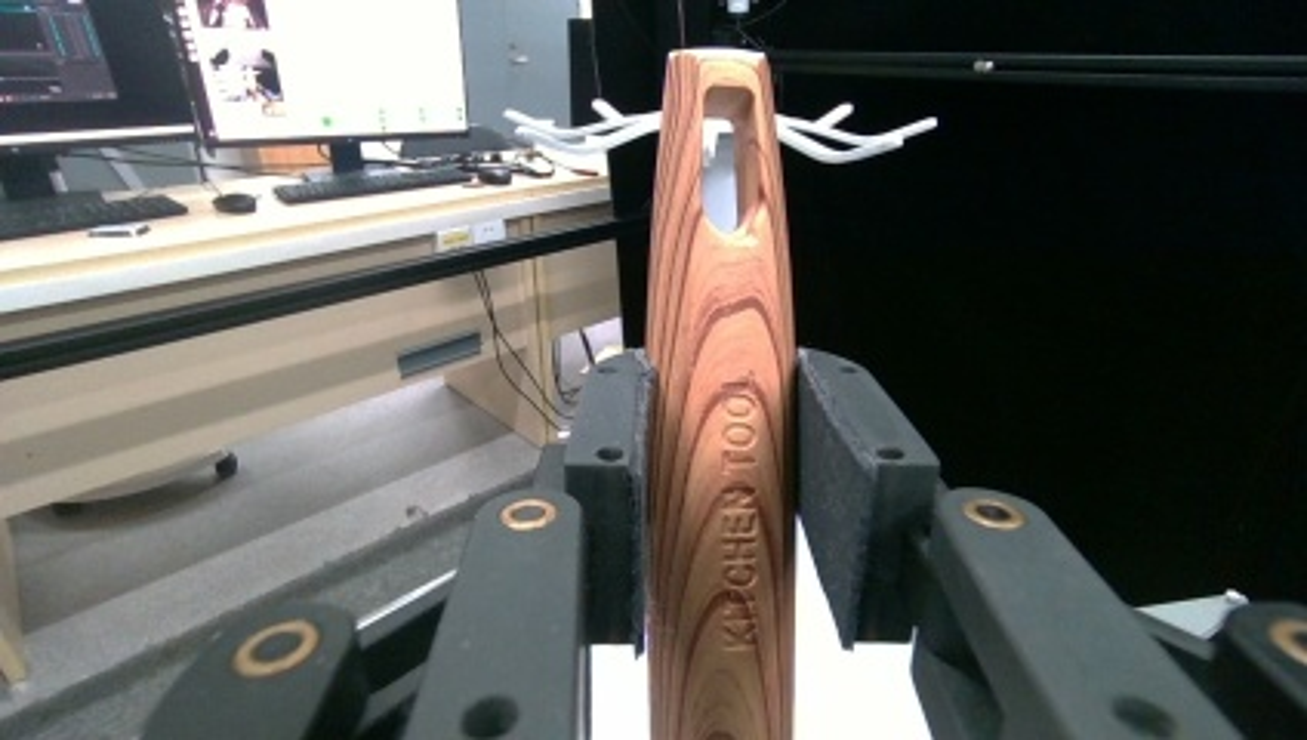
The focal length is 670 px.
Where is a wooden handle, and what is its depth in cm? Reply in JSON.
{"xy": [719, 337], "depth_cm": 9.9}
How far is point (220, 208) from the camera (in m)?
1.41
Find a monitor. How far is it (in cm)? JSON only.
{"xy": [334, 72], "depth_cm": 159.2}
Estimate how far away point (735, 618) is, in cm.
9.8
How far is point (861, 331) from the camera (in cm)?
137.3
